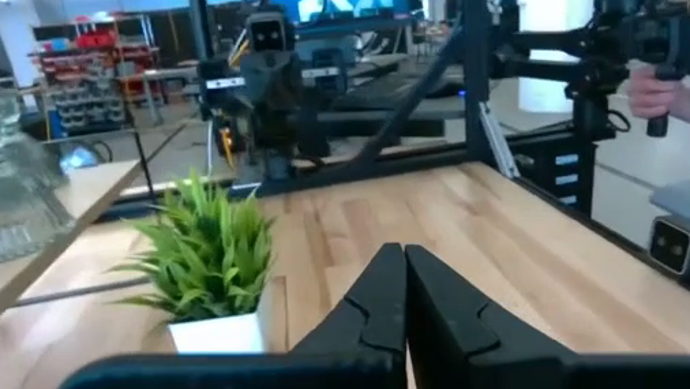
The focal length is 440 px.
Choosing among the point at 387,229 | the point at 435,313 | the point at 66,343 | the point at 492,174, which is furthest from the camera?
the point at 492,174

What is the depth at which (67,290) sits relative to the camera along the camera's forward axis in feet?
1.50

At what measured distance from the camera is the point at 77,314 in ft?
1.36

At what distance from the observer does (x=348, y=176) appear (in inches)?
24.62

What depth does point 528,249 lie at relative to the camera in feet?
1.33

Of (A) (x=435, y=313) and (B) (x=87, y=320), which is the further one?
(B) (x=87, y=320)

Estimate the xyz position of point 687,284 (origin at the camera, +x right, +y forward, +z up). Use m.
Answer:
(0.268, 0.331, -0.070)

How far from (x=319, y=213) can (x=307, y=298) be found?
0.527ft

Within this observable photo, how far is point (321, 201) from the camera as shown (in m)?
0.57

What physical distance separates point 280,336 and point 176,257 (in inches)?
4.07

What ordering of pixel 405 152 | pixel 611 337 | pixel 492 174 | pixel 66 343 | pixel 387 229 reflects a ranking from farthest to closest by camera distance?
pixel 405 152 → pixel 492 174 → pixel 387 229 → pixel 66 343 → pixel 611 337

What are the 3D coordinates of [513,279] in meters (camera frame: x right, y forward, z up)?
(0.143, 0.370, -0.072)

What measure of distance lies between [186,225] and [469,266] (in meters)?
0.24

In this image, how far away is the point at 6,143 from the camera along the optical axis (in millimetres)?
381

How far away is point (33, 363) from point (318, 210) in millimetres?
306

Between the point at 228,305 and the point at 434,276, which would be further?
the point at 228,305

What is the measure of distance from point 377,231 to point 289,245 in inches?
3.74

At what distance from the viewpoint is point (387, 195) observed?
0.55 meters

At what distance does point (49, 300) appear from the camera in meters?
0.44

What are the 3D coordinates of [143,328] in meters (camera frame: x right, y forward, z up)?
(-0.171, 0.384, -0.114)

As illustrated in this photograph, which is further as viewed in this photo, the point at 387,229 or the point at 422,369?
the point at 387,229

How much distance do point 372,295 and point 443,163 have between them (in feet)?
1.91

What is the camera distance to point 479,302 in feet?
0.24
